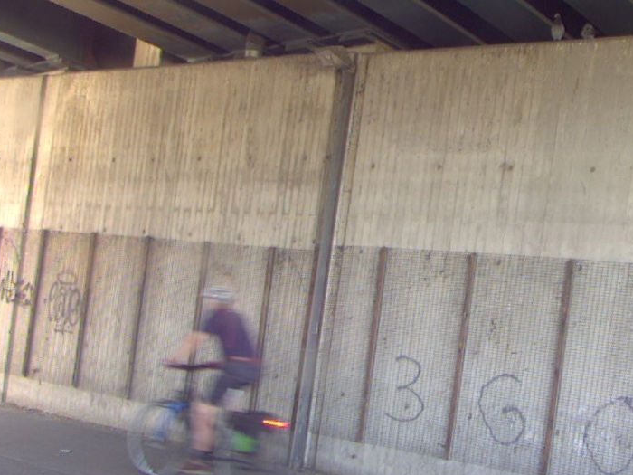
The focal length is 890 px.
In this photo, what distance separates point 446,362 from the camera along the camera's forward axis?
8880 mm

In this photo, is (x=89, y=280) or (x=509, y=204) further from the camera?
(x=89, y=280)

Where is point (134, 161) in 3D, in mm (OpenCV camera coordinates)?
(-2328, -907, 12237)

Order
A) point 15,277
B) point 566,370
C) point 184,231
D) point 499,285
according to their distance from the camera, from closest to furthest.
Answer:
point 566,370
point 499,285
point 184,231
point 15,277

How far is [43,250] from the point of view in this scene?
13.1 metres

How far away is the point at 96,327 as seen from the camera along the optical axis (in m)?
12.2

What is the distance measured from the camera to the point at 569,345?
8.11 metres

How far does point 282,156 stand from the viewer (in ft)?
35.0

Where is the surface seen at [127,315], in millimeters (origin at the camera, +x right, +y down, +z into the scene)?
(-2422, 994, 11892)

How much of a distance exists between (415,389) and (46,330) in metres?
6.06

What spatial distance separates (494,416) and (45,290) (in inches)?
282

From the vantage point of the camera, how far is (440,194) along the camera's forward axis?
30.4 feet

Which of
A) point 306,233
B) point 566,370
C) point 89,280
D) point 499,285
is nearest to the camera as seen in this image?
point 566,370

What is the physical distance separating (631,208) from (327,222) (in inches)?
133

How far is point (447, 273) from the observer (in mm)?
9068

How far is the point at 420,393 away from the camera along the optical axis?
8993 mm

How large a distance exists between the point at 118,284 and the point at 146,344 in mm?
971

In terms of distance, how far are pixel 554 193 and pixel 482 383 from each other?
1.90 metres

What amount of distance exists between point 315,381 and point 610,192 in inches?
149

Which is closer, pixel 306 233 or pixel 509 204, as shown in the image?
pixel 509 204

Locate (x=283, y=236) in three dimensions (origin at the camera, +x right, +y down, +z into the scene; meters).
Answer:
(-0.36, 0.00, 10.48)

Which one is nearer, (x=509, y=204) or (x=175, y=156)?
(x=509, y=204)

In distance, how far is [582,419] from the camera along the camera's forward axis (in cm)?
790
